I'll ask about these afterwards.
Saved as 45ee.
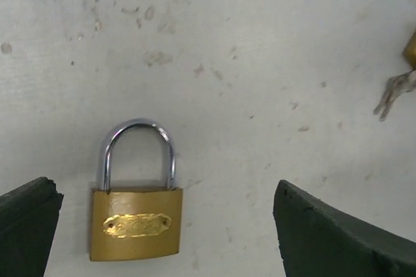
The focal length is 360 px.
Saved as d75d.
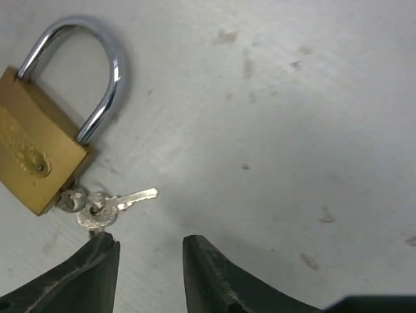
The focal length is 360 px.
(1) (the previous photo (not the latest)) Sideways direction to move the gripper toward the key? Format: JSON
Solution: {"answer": "right"}
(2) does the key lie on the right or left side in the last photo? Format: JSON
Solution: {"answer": "left"}
